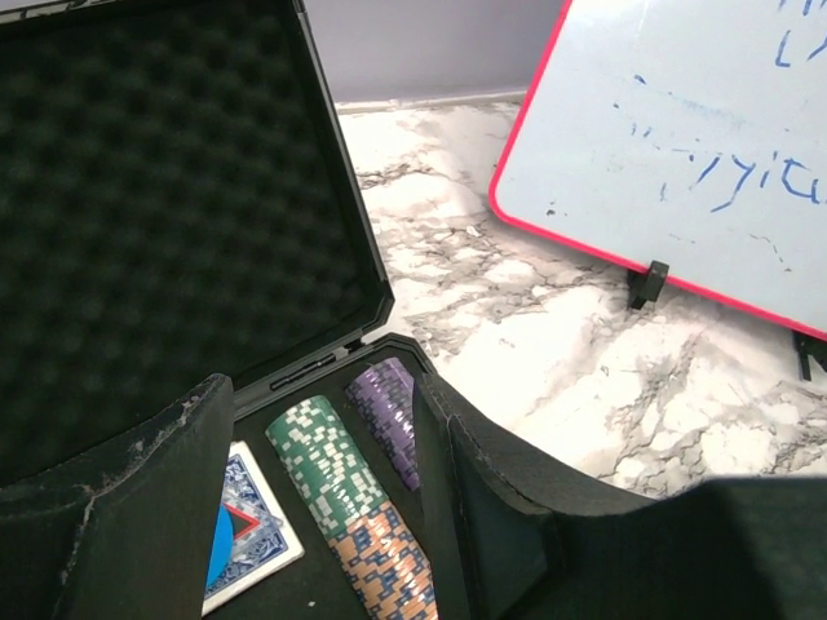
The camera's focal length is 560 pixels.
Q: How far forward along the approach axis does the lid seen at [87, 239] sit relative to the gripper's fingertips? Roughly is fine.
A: 13 cm
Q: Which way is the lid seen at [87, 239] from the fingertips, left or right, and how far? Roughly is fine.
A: 13 cm to the left
